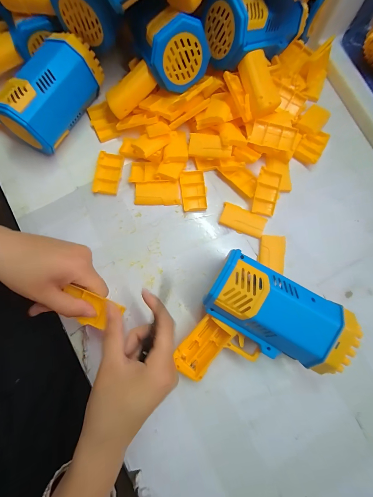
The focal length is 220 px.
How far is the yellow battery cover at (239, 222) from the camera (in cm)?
31.5
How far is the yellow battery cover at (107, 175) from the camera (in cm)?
32.8
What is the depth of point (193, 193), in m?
0.32
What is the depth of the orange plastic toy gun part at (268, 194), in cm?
31.7
